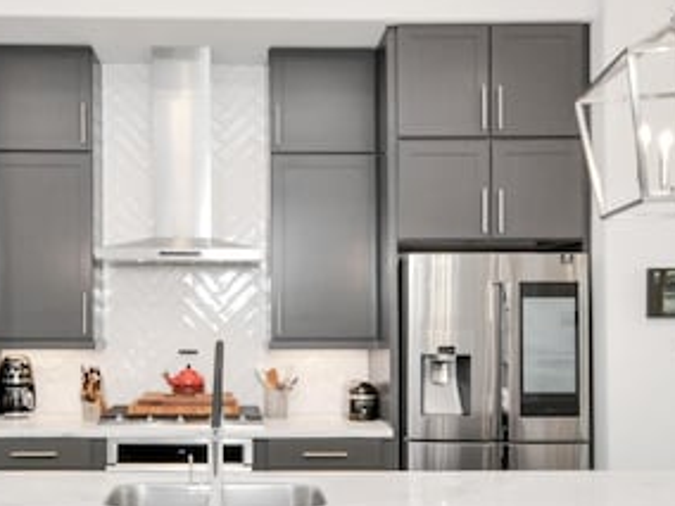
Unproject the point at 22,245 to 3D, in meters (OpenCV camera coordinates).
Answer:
(-1.51, -0.04, 4.00)

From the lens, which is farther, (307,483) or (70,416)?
(70,416)

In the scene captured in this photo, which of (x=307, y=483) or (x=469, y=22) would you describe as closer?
(x=307, y=483)

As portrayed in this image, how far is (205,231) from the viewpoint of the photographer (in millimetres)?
4189

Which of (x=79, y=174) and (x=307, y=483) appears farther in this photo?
(x=79, y=174)

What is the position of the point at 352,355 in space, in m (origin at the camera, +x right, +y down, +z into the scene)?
(0.07, 0.54, 4.54)

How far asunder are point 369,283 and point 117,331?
1331mm

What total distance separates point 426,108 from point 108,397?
2.14 m

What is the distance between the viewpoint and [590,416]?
3.86 meters

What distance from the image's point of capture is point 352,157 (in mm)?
4243

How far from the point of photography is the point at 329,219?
4.21 metres

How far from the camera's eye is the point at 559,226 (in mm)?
4047

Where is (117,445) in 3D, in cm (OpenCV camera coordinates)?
(-98, 86, 371)

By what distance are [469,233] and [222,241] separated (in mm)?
1180

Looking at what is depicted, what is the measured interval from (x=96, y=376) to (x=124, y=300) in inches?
17.0

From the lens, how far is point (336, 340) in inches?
164

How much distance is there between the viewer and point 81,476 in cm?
248

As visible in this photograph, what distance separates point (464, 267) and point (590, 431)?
0.89 m

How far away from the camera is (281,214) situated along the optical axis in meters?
4.18

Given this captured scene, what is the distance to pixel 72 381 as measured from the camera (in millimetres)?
4343

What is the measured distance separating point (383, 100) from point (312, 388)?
150 centimetres
